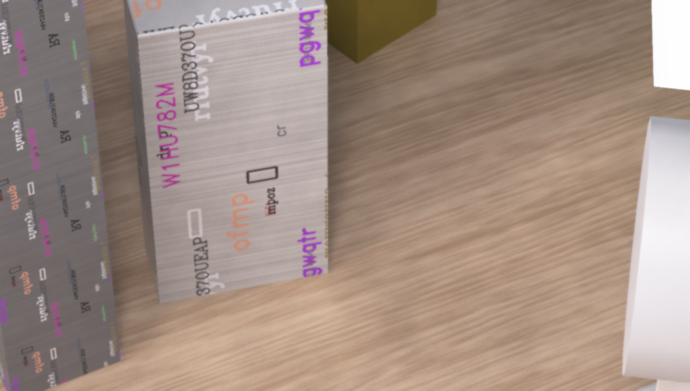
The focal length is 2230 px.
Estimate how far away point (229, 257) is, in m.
1.111
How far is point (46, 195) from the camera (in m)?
0.996
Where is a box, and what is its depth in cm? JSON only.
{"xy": [230, 141], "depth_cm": 105.5}
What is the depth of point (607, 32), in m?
1.270
